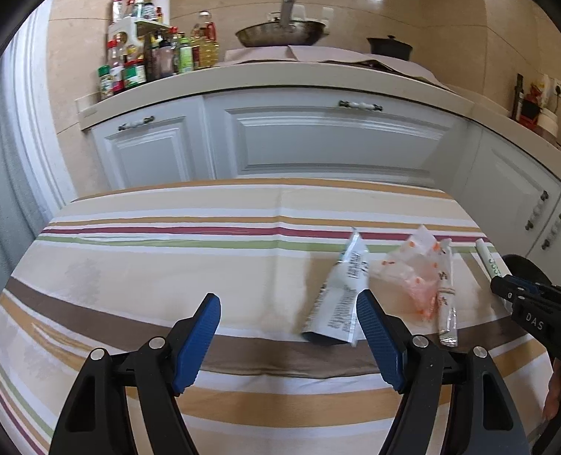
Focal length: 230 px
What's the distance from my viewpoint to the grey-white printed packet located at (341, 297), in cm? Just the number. 14.7
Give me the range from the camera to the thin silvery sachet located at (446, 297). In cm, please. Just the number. 15.2
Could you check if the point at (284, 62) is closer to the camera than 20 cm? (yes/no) No.
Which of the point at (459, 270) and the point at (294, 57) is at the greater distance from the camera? point at (294, 57)
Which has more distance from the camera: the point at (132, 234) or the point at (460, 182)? point at (460, 182)
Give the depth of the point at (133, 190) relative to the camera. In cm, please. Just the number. 33.1
